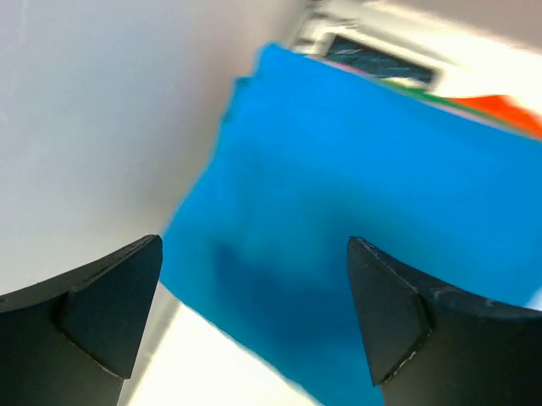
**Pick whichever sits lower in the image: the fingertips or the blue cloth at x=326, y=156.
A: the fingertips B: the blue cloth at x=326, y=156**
A

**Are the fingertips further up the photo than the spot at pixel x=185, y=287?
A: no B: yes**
B

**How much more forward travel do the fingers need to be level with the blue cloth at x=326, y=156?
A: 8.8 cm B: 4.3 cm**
A

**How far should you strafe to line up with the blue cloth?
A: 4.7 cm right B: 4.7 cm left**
A

